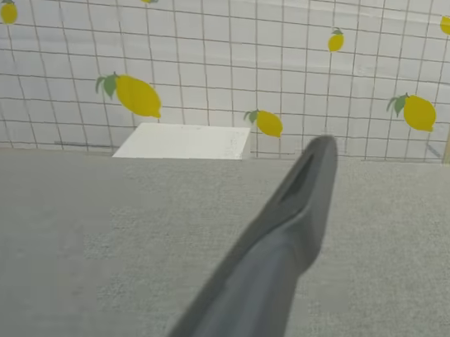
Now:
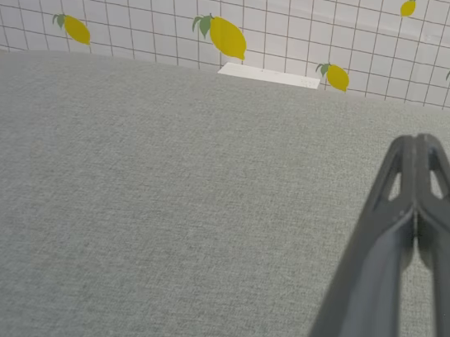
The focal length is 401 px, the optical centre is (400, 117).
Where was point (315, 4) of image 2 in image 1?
[233, 49]
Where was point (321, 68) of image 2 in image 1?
[249, 115]
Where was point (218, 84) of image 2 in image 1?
[90, 179]
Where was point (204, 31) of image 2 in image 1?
[110, 92]
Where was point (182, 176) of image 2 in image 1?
out of view
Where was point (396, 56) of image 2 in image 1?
[331, 94]
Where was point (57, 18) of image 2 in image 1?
out of view
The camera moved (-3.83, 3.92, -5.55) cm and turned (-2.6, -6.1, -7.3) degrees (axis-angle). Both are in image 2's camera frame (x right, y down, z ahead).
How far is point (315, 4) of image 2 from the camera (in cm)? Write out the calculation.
Same point in image 1: (233, 49)
Lens distortion: small
Without the rotation = (233, 49) rotated by (2.6, 6.1, 7.3) degrees = (290, 15)
Disparity in x = 290 − 315 = -25 px
Pixels from centre = 290 − 400 = -110 px
Depth = (focal length × move right − pixels from centre × move ahead) ÷ disparity = (401 × (-3.83) − (-110) × (-5.55)) ÷ (-25) = (-1535.83 − 610.5) ÷ (-25) = -2146.33 ÷ (-25) = 85.9 cm
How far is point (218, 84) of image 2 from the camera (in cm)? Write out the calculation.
Same point in image 1: (90, 179)
Lens distortion: too large to triangulate
Estimated depth ≈ 40.6 cm
